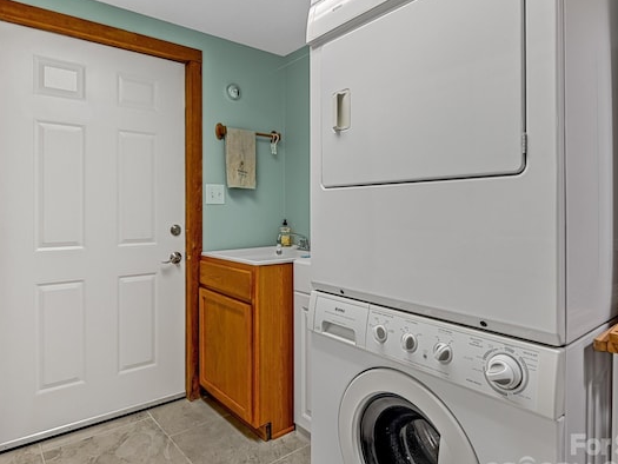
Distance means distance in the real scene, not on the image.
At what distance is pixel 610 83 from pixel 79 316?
7.93 ft

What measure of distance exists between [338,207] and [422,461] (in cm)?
79

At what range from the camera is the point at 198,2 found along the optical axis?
213cm

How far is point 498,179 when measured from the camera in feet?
2.82

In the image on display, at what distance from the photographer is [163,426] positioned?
7.33 ft

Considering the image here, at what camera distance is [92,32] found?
6.95 ft

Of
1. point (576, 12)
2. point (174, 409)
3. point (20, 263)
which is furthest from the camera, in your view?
point (174, 409)

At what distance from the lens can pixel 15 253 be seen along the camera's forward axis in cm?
202

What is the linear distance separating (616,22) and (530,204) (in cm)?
57

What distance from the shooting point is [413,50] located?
1014 millimetres

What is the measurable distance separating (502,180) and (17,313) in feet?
7.28

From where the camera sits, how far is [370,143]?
3.74ft

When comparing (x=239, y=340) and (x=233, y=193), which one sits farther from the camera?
(x=233, y=193)

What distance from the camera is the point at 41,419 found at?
2.11 meters

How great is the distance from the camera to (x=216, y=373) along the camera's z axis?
237 cm

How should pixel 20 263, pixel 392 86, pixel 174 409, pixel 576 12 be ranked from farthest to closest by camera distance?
pixel 174 409
pixel 20 263
pixel 392 86
pixel 576 12

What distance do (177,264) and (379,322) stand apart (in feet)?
5.60

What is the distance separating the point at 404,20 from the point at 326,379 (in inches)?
41.7

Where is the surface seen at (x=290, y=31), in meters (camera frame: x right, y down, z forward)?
(-0.11, -1.22, 2.47)

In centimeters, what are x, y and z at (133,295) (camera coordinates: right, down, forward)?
(-99, 35, 237)

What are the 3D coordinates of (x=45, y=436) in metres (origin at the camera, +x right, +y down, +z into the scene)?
(-1.32, 1.02, 2.12)

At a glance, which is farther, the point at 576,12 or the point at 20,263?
the point at 20,263
